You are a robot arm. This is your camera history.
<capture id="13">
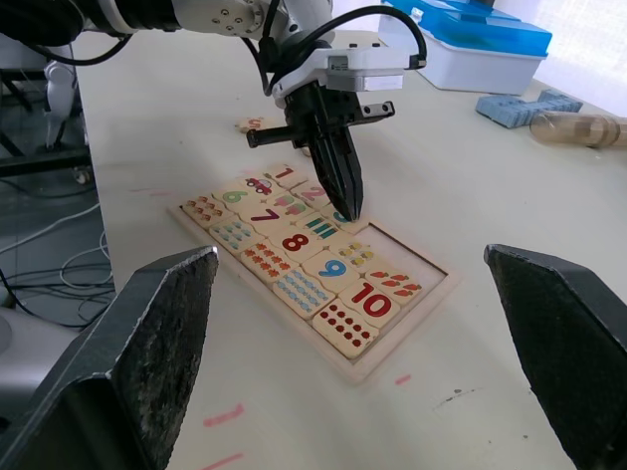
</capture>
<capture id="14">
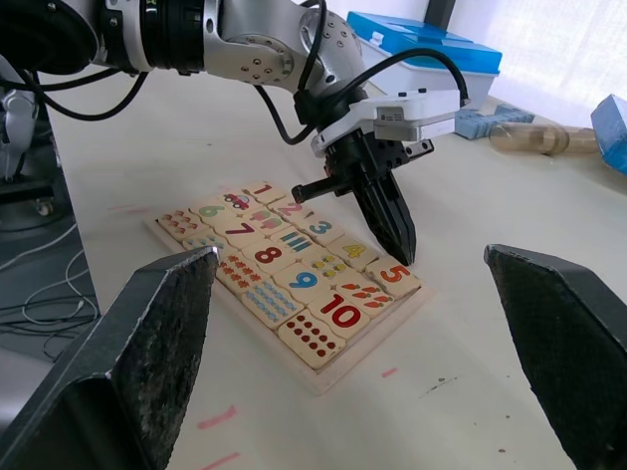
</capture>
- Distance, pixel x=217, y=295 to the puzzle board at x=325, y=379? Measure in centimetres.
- 9.2 cm.
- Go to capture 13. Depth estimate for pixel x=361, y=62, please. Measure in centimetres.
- 24.0 cm.
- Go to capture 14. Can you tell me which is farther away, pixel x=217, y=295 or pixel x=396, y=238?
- Pixel x=396, y=238.
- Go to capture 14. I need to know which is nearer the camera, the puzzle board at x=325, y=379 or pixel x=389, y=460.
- Pixel x=389, y=460.
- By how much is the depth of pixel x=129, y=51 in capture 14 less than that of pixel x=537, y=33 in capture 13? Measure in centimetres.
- 30.8 cm.
